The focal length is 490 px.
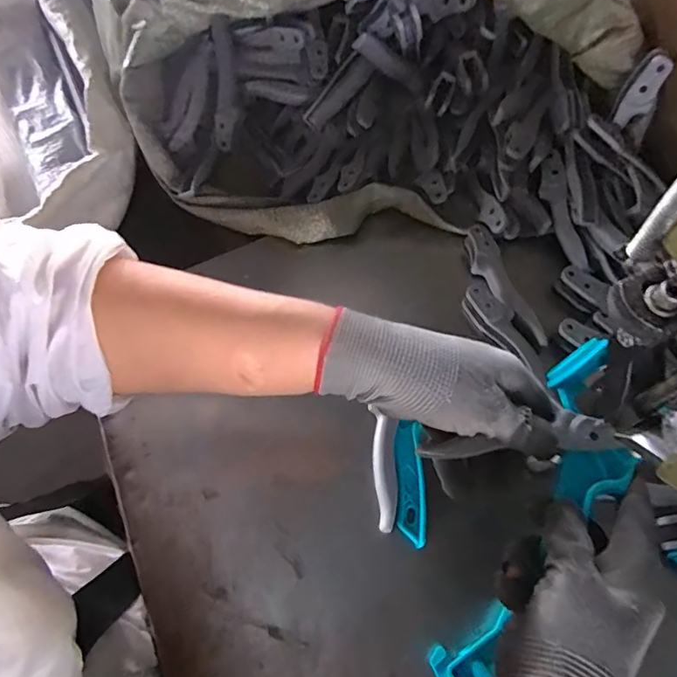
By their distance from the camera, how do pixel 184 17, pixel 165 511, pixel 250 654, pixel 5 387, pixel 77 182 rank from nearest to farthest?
pixel 5 387 → pixel 250 654 → pixel 165 511 → pixel 184 17 → pixel 77 182

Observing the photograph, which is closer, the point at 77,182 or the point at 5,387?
the point at 5,387

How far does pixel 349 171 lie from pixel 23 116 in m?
0.375

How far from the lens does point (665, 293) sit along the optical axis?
181 mm

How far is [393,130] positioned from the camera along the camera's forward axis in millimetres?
517

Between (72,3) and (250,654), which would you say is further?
(72,3)

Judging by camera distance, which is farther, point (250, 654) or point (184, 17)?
point (184, 17)

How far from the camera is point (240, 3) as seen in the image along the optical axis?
429mm

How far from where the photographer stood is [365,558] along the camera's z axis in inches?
14.05

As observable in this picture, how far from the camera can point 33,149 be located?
0.554 m

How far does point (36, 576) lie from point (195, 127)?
43.0cm

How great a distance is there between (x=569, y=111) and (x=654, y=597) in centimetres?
39.8

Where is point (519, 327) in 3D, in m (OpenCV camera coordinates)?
(0.152, -0.008, 0.414)

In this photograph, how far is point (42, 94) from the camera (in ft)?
1.874

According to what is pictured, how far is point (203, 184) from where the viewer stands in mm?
495

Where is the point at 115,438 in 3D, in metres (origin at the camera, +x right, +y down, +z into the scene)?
(-0.180, 0.083, 0.400)

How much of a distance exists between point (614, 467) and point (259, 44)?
49.1 centimetres

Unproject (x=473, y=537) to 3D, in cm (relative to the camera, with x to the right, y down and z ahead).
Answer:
(9.8, 14.6, 34.9)

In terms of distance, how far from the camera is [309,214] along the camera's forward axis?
0.470m

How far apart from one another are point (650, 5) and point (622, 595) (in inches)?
17.75

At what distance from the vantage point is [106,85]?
1.669 feet

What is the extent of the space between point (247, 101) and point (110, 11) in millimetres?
135

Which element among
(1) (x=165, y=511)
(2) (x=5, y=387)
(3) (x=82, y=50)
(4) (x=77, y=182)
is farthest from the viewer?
(3) (x=82, y=50)
